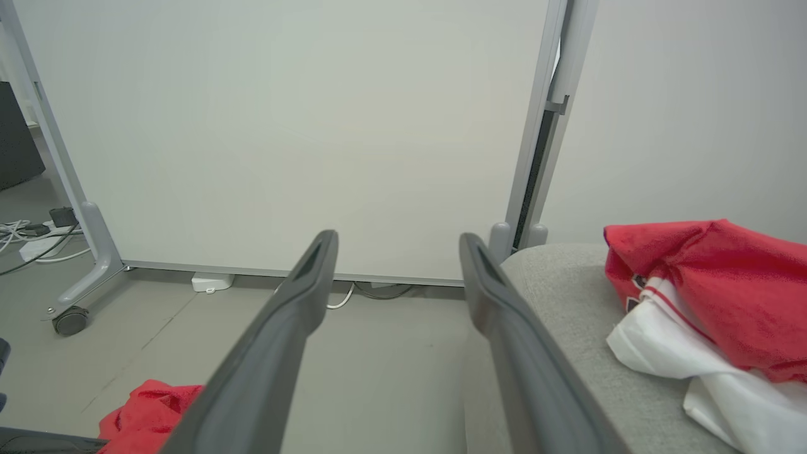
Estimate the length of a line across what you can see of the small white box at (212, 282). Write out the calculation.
True span: about 9.8 cm
Opposite edges: (191, 281), (231, 284)
Apparent span = sqrt((231 - 191)^2 + (284 - 281)^2) = 40 px
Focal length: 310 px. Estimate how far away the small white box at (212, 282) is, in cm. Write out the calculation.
Distance = focal length * true span / apparent span = 310 * 9.8 / 40 = 76.0 cm
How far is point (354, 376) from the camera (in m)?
0.60
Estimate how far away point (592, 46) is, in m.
0.50
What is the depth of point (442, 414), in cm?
53.9
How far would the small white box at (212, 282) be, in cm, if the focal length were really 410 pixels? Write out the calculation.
Distance = focal length * true span / apparent span = 410 * 9.8 / 40 = 100.5 cm
